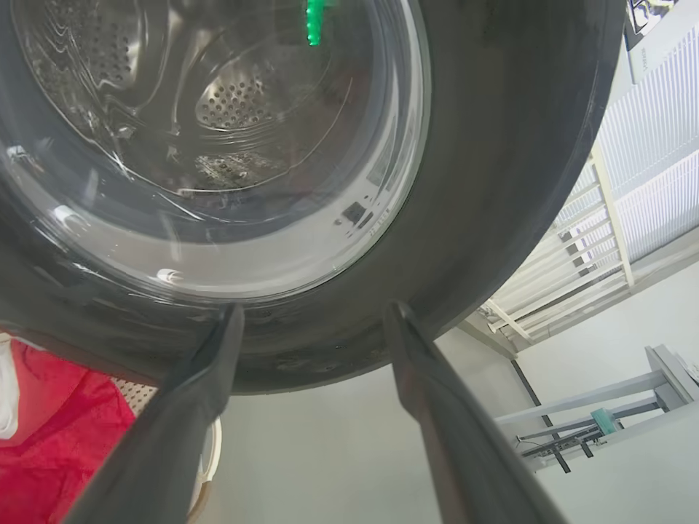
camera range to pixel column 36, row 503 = 0.34 m
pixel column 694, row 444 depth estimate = 1.04 m
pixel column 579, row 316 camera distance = 2.54 m
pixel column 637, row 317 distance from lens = 2.31 m
